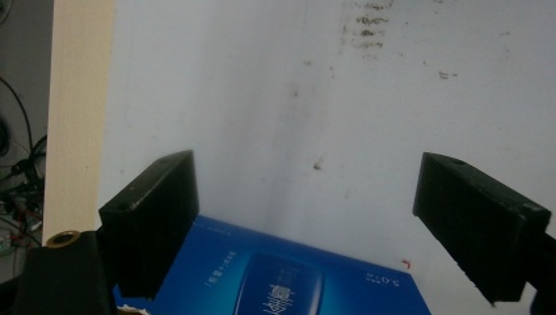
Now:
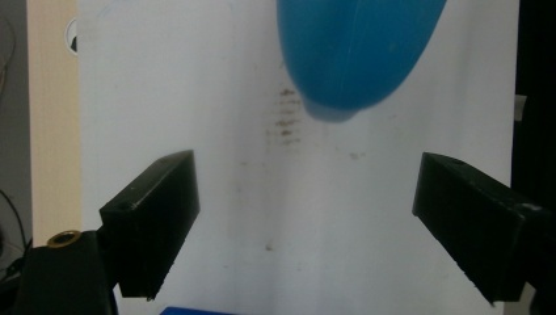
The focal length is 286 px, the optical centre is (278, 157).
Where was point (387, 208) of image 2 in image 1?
[466, 143]
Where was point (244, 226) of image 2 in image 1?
[293, 137]
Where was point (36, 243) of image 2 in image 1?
[51, 120]
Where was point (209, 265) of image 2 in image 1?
[244, 174]
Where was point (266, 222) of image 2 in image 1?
[320, 136]
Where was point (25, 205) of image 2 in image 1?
[34, 107]
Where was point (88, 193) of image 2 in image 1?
[117, 70]
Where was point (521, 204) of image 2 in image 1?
on the gripper
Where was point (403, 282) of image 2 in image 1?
hidden
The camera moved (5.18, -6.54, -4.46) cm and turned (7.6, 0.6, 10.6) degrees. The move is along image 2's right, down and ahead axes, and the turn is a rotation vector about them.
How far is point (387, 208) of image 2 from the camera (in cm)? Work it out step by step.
In image 1: (466, 143)
Lens distortion: small
With the camera's turn undone = (466, 143) rotated by (-7.6, -0.6, -10.6) degrees = (458, 147)
Disparity in x = 458 - 387 = 71 px
Pixels from centre = 458 - 278 = 180 px
Depth = (focal length * move right - pixels from centre * move ahead) / disparity = (286 * 5.18 - 180 * (-4.46)) / 71 = (1481.48 - (-802.8)) / 71 = 2284.28 / 71 = 32.2 cm
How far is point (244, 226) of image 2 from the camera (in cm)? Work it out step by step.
In image 1: (293, 137)
Lens distortion: small
With the camera's turn undone = (293, 137) rotated by (-7.6, -0.6, -10.6) degrees = (290, 173)
Disparity in y = 173 - 226 = -53 px
Pixels from centre = 173 - 157 = 16 px
Depth = (focal length * move down - pixels from centre * move ahead) / disparity = (286 * (-6.54) - 16 * (-4.46)) / (-53) = (-1870.44 - (-71.36)) / (-53) = -1799.08 / (-53) = 33.9 cm
